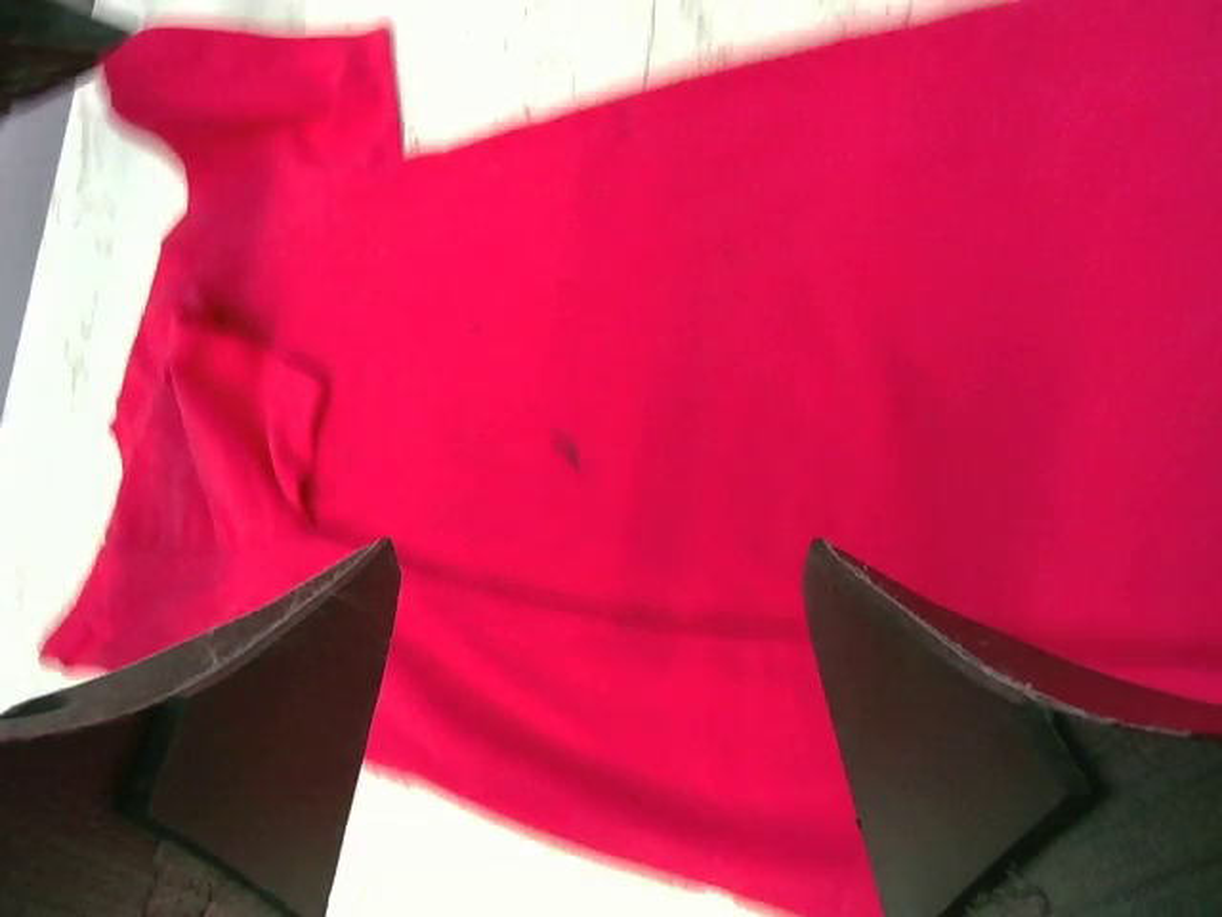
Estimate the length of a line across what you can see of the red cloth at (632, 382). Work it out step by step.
Real size ≈ 33.7 cm
Edge pixels: (632, 94), (632, 864)
Apparent size = 864 − 94 = 770 px
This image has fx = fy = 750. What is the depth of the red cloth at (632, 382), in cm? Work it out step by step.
Depth = focal length × real size ÷ apparent size = 750 × 33.7 ÷ 770 = 32.8 cm
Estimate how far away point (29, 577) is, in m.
0.554
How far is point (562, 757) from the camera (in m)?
0.312
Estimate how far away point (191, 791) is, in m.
0.076
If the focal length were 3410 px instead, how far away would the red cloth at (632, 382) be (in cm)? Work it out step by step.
Depth = focal length × real size ÷ apparent size = 3410 × 33.7 ÷ 770 = 149.2 cm
